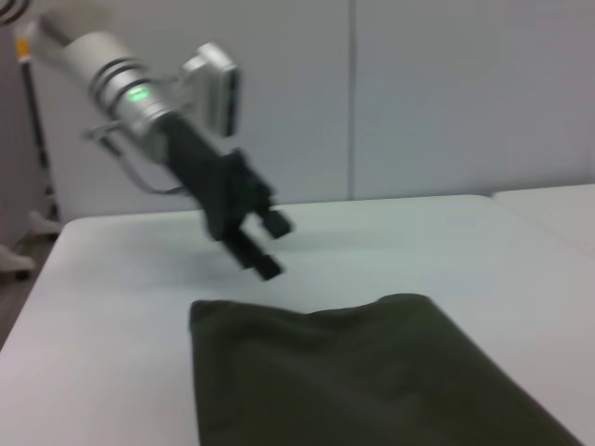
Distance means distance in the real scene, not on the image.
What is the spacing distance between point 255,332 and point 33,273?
7.074 ft

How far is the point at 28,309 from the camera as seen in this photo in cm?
51.7

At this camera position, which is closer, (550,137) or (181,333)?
(181,333)

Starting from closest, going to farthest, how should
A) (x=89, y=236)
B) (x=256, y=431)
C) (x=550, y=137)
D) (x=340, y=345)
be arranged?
(x=256, y=431) < (x=340, y=345) < (x=89, y=236) < (x=550, y=137)

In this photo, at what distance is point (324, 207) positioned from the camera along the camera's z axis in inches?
31.12

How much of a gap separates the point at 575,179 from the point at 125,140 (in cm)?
68.1

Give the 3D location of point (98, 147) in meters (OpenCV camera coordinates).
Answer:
(-0.260, -0.098, 0.721)

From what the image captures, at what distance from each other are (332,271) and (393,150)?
0.287 m

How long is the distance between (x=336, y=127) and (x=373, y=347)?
0.408m

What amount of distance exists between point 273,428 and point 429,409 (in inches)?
4.13

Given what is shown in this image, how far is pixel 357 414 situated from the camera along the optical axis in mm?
374

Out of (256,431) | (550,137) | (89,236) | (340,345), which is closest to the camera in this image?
(256,431)

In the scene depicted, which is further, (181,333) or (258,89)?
(258,89)

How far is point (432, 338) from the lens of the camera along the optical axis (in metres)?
0.460

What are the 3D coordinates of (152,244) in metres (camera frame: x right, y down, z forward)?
(-0.176, 0.024, 0.660)

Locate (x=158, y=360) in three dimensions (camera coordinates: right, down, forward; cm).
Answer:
(-11.4, 10.8, 44.5)

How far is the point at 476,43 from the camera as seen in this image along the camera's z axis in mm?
781

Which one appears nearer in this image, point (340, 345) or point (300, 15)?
point (340, 345)

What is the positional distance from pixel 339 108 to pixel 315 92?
4.1 centimetres

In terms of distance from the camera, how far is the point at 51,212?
9.977 ft

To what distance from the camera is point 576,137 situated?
34.25 inches

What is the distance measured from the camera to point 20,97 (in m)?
2.694

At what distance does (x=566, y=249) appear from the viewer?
0.652m
